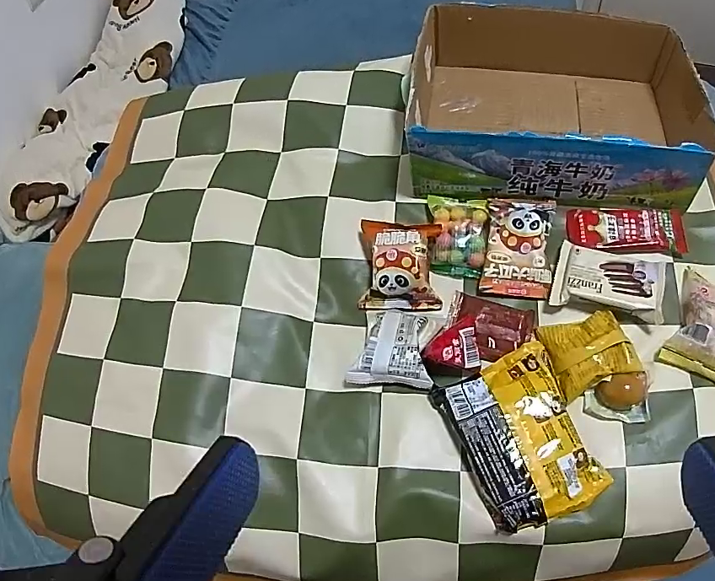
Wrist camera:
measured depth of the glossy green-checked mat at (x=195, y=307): 0.464 metres
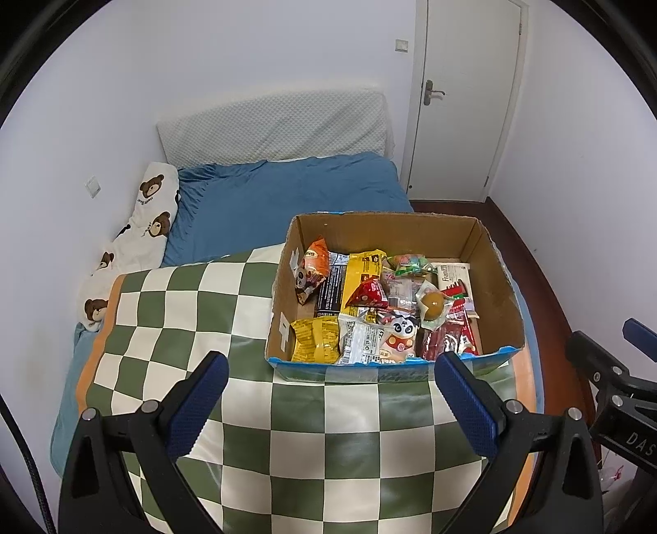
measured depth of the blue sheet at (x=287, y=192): 1.203 metres
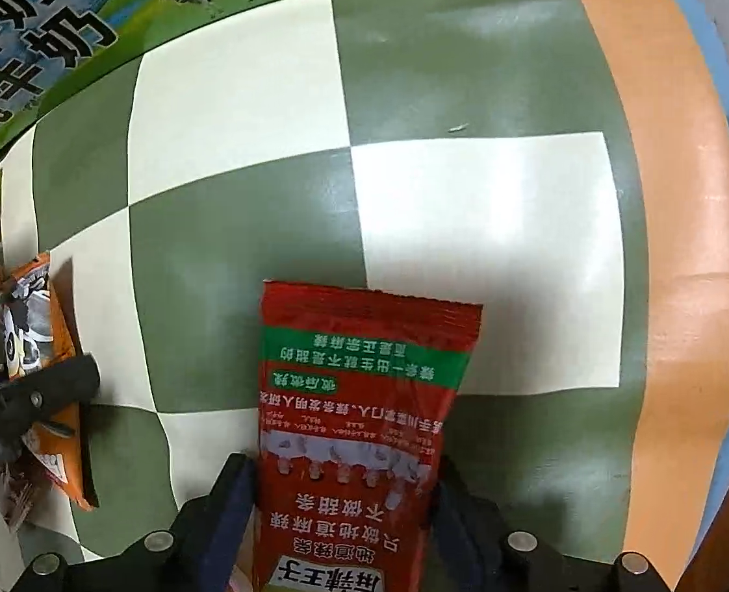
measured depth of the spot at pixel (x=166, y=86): 0.115 metres
